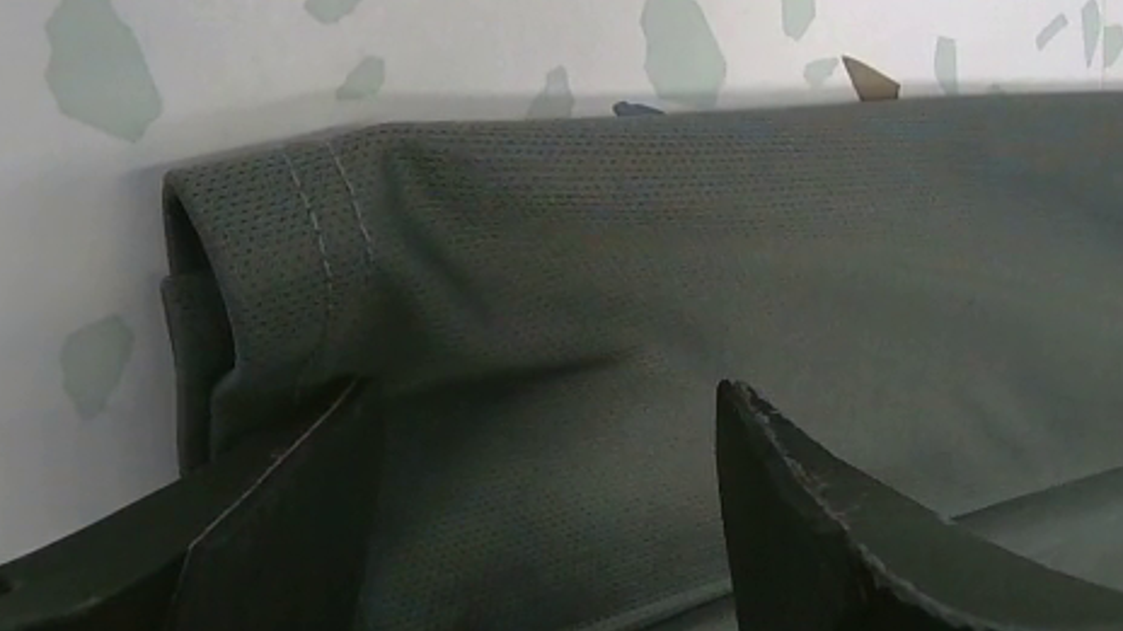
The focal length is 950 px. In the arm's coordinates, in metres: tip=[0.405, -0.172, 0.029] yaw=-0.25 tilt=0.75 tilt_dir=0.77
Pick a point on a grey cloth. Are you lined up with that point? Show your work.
Grey cloth: pixel (1051, 313)
Where the gripper would land if lowered vertically: (513, 371)
Error right in the picture ≈ 0.143 m
Error up in the picture ≈ -0.011 m (measured parallel to the ground, though from here the point appears above the landing spot)
Picture right, in the arm's axes = (cos(yaw), sin(yaw)) = (cos(-0.25), sin(-0.25)) = (0.969, -0.247)
Picture up, in the arm's axes = (-sin(yaw), cos(yaw)) = (0.247, 0.969)
Move = error right * picture right + error up * picture up = 0.143 * (0.969, -0.247) + (-0.011) * (0.247, 0.969) = (0.136, -0.046) m
Goal = tip + move = (0.405, -0.172) + (0.136, -0.046) = (0.541, -0.218) m
Distance to move = sqrt(0.136^2 + (-0.046)^2) = 0.144 m
Lined up (within 0.02 m)? 0.144 >= 0.02, so no
